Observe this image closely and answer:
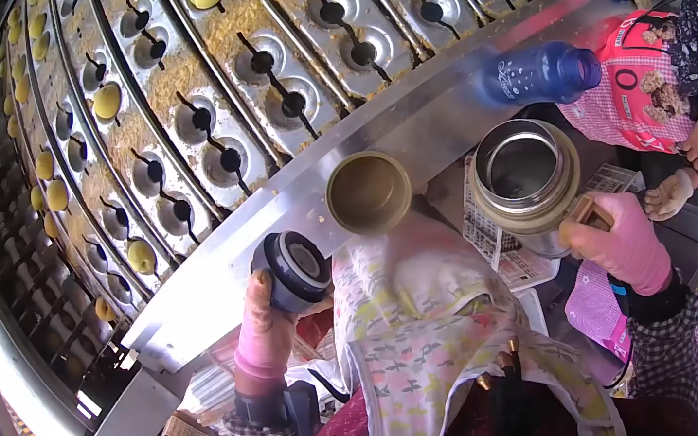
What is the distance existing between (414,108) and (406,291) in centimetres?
27.0

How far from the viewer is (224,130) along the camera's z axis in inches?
17.64

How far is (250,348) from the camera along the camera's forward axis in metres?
0.29

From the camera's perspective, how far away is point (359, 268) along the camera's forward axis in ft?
1.61

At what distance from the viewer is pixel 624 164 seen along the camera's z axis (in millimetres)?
1206

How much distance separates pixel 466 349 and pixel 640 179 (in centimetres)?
159.6

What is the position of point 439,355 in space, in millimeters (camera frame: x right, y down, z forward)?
(72, 118, 226)

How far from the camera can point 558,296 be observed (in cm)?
137.3

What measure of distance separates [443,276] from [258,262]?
0.24m

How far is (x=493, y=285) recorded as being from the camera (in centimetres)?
36.8

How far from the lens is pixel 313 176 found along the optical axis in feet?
1.58

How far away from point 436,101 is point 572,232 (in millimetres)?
307

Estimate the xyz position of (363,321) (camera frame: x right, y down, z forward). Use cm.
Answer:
(1.7, 14.5, 40.3)

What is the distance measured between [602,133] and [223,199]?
943 millimetres

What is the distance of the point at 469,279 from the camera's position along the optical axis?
1.187ft

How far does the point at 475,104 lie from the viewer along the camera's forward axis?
0.44 m

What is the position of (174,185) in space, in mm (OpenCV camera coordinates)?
(-316, -52, 471)

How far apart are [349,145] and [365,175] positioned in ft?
0.17
